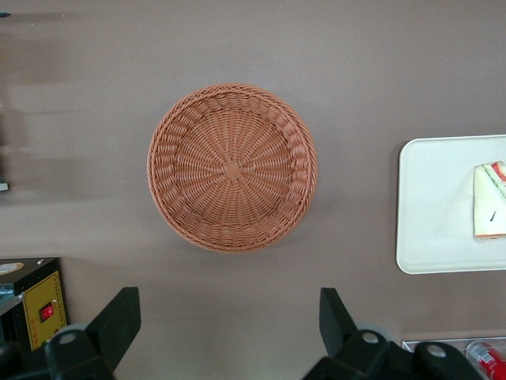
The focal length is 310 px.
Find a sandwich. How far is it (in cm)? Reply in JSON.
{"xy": [490, 202], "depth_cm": 58.7}
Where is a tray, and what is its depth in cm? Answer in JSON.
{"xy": [435, 206], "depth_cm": 59.0}
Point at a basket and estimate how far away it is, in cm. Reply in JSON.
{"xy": [231, 168], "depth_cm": 57.1}
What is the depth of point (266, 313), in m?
0.633
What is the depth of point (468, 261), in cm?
60.8
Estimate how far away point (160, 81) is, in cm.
55.8
